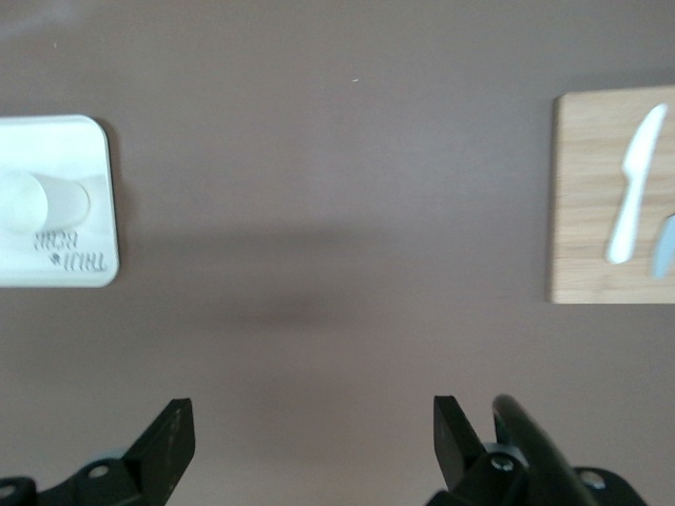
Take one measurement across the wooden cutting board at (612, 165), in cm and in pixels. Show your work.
Actual size ≈ 23.8 cm
Edges: (612, 91), (612, 303)
Size in pixels = 303 - 91 = 212 px
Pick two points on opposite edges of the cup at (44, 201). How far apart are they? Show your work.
Actual size ≈ 6.4 cm
Edges: (44, 175), (44, 230)
Size in pixels = 230 - 175 = 55 px
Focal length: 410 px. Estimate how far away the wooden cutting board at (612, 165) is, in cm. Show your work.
Distance = focal length * actual size / size in pixels = 410 * 23.8 / 212 = 46.0 cm
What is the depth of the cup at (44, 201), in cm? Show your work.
Distance = focal length * actual size / size in pixels = 410 * 6.4 / 55 = 47.7 cm
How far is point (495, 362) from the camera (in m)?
0.508
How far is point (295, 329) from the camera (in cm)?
53.0
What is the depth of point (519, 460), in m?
0.104
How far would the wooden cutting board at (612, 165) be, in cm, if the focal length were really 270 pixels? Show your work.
Distance = focal length * actual size / size in pixels = 270 * 23.8 / 212 = 30.3 cm
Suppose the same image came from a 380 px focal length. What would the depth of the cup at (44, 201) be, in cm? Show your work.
Distance = focal length * actual size / size in pixels = 380 * 6.4 / 55 = 44.2 cm
